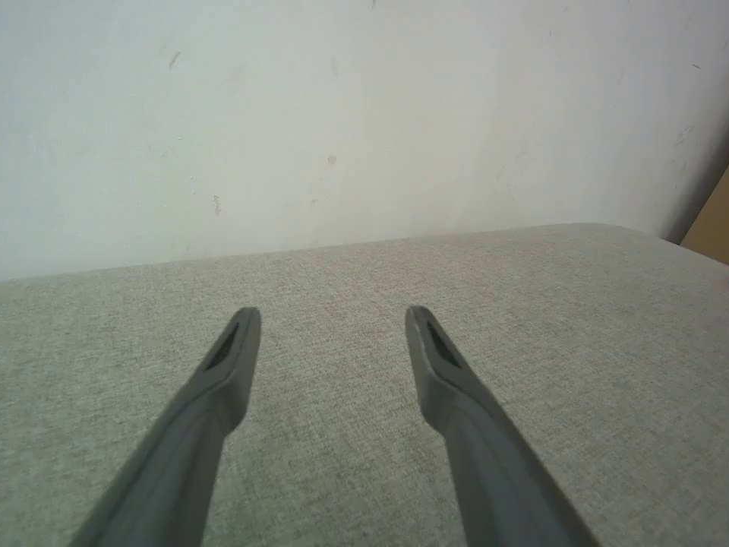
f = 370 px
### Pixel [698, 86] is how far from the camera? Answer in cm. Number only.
69.0

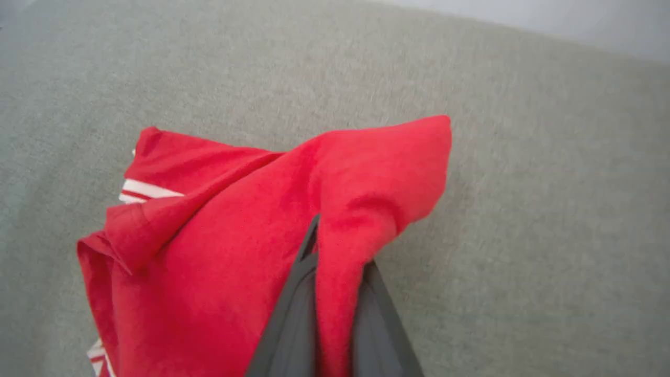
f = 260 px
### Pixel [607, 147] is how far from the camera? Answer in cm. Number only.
20.3

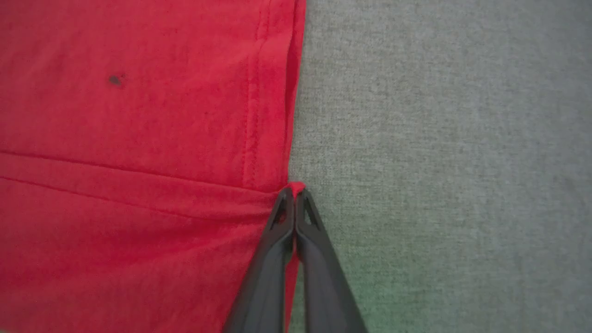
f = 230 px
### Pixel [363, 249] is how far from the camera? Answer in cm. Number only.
9.9

